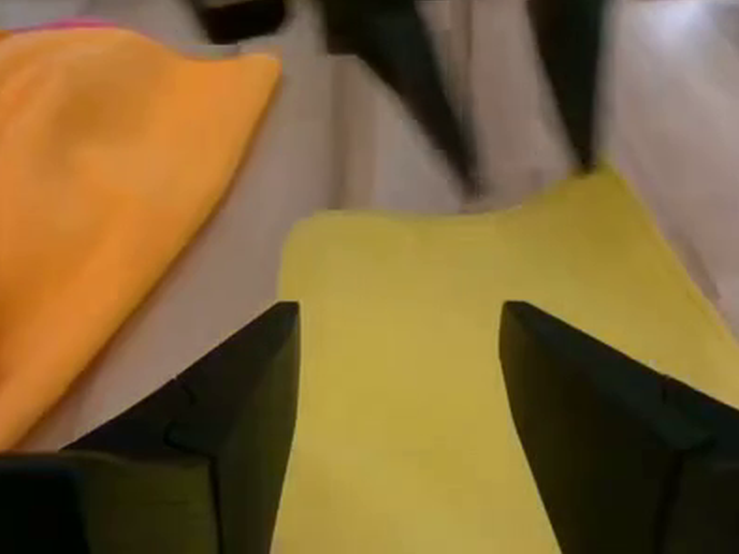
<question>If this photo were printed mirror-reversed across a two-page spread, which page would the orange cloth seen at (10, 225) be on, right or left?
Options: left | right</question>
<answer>right</answer>
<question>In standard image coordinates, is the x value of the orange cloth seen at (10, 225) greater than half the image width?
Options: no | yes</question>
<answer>no</answer>
